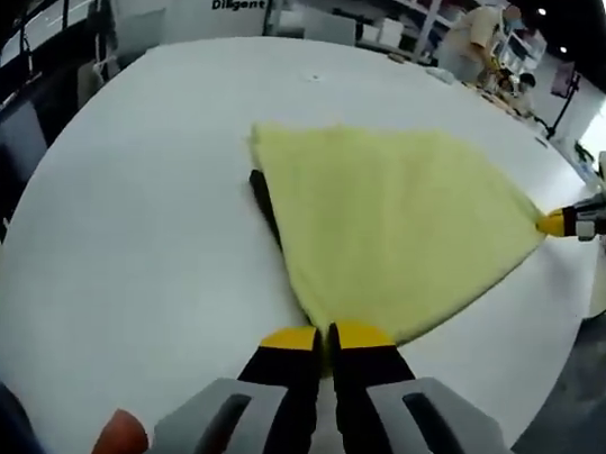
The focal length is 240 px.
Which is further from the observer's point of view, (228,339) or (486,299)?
(486,299)

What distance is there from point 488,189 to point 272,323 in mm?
296

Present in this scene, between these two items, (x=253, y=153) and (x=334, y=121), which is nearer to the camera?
(x=253, y=153)

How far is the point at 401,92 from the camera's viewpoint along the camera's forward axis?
0.44 meters

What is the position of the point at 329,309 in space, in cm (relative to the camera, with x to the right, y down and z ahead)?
(1.4, 4.7, 12.9)

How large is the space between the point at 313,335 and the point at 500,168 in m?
0.44

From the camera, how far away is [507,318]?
0.14 metres

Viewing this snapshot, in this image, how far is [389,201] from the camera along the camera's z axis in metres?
0.19

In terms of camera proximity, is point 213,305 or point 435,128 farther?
point 435,128

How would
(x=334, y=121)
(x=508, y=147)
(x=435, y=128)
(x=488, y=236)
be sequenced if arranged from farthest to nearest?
(x=508, y=147) → (x=435, y=128) → (x=334, y=121) → (x=488, y=236)

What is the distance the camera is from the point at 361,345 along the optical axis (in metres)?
0.09

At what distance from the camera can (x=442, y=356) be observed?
118 mm

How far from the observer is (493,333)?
0.13 m

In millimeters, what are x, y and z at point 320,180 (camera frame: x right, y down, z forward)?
(14, -38, 192)

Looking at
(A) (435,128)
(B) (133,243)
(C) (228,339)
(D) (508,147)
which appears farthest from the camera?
(D) (508,147)

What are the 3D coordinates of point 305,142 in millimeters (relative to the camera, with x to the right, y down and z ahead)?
(1, -85, 229)

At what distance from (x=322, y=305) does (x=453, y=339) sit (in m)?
0.10

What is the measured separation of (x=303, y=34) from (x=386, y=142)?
1.86m

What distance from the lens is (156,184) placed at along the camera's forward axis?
177 millimetres

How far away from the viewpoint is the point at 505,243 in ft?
0.59

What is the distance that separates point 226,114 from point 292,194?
16.6cm

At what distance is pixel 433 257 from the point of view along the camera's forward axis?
159 mm

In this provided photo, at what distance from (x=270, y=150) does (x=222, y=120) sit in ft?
0.29
